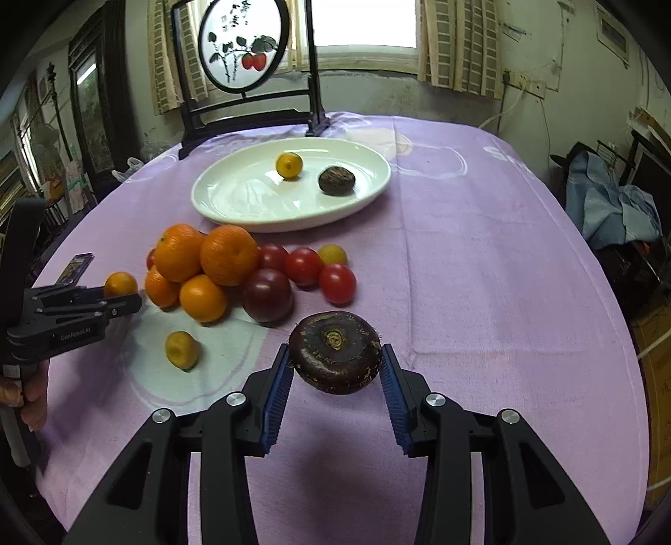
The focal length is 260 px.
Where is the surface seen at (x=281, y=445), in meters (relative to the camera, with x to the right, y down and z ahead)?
(-0.032, 0.094, 0.128)

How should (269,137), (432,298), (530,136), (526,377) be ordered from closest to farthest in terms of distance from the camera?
1. (526,377)
2. (432,298)
3. (269,137)
4. (530,136)

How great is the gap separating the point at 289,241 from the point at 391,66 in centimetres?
102.7

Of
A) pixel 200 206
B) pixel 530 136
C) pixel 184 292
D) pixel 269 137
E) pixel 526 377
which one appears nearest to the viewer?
pixel 526 377

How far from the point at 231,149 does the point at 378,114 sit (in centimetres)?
79.2

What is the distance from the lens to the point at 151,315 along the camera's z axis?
19.4 cm

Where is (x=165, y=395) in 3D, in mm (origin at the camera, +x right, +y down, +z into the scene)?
(-125, 80, 145)

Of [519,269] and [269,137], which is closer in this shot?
[519,269]

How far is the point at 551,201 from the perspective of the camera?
29.8cm

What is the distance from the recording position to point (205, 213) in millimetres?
233

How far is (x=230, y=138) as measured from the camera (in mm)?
518

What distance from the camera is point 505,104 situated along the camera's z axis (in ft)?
2.346

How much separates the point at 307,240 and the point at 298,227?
0.059 feet

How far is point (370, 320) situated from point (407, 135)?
421mm

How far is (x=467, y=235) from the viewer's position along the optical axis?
24.1cm

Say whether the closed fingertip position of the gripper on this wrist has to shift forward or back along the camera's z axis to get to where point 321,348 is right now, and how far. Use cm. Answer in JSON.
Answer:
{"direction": "back", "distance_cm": 2.0}

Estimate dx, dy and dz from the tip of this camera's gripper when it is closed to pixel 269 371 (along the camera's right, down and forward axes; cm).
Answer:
(-2.7, -0.3, -3.5)

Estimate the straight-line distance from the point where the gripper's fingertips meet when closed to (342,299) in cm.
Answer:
6.4

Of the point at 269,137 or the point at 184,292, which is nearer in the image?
the point at 184,292

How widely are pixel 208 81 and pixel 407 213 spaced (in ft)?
4.253

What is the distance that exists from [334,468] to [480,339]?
131mm

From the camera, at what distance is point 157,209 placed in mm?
325

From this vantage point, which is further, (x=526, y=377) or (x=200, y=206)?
(x=200, y=206)

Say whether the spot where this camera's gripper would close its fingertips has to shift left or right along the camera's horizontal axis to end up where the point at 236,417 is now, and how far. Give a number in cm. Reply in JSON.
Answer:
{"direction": "left", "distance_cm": 3.2}

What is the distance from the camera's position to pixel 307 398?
0.149 meters

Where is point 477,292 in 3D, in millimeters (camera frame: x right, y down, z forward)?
(116, 6, 192)

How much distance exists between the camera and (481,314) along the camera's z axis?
17.8 cm
